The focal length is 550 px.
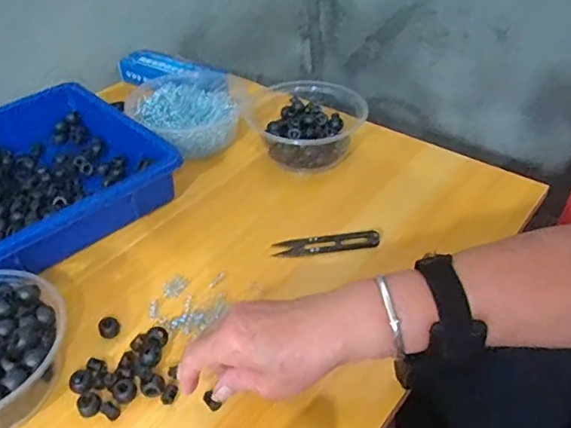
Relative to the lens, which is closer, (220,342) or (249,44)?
(220,342)

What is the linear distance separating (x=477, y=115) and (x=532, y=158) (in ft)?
0.434

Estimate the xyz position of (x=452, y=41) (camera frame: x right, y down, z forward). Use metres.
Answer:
(0.283, -0.293, 0.931)

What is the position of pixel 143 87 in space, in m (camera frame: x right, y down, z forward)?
(-0.199, -0.177, 0.775)

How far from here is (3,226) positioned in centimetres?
54.9

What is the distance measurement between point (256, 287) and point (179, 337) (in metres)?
0.087

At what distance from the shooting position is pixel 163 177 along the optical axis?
0.564 meters

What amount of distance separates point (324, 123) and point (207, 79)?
18.2 centimetres

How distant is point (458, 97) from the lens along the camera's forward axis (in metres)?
1.018

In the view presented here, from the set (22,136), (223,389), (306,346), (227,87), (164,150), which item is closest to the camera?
(306,346)

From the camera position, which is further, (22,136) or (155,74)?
(155,74)

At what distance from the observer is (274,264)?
0.525 metres

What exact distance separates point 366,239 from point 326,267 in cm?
5.0

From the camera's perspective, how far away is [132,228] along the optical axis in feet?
1.840

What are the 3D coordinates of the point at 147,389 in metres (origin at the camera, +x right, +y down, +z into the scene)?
(-0.103, 0.131, 0.412)

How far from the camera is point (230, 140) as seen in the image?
2.186 ft

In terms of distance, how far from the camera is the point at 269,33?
106.1 centimetres

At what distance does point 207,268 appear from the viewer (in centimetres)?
52.6

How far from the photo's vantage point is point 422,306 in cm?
34.9

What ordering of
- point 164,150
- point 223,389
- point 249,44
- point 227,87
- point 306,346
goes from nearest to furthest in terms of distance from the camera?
1. point 306,346
2. point 223,389
3. point 164,150
4. point 227,87
5. point 249,44

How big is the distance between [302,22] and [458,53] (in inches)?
11.78

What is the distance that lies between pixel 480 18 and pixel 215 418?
2.402 ft

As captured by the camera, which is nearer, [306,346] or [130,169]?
[306,346]
